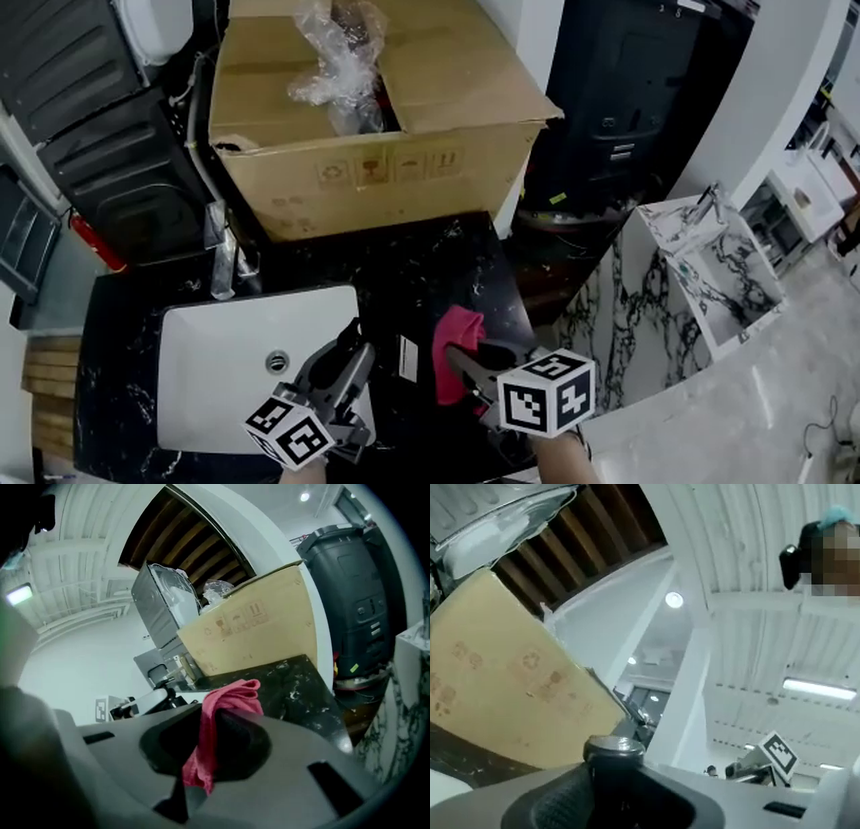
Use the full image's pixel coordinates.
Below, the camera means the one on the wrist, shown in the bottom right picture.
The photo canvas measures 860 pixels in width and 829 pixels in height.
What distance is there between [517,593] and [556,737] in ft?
6.644

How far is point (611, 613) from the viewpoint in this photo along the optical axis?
1219mm

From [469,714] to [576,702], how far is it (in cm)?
22.5

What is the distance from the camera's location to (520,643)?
0.232 m

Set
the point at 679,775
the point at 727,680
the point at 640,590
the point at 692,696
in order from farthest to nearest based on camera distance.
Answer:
the point at 727,680 > the point at 692,696 > the point at 640,590 > the point at 679,775

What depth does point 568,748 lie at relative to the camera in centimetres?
32.9

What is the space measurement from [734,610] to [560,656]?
2.216 metres

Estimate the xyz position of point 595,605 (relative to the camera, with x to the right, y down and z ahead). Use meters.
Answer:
(-0.475, -0.524, 1.532)

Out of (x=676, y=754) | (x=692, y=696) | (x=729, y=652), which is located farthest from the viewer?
(x=729, y=652)

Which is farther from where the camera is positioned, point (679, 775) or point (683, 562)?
point (683, 562)

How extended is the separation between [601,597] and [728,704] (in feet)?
11.164

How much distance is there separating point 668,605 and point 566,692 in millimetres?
2377

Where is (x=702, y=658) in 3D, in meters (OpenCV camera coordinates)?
(0.622, 0.018, 1.728)

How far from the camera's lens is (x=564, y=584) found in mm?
1661

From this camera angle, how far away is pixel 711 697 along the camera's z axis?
137.93 inches

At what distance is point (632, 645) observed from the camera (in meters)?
0.927

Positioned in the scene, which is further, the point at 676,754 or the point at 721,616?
the point at 721,616

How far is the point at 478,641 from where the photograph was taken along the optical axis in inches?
6.88

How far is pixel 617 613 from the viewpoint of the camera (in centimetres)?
117.0

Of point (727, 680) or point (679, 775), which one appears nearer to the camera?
point (679, 775)

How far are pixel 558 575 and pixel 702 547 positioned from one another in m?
1.539

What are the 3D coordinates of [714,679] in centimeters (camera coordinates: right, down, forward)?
(136.7, 40.7, 307.7)

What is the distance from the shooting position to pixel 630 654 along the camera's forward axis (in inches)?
35.72
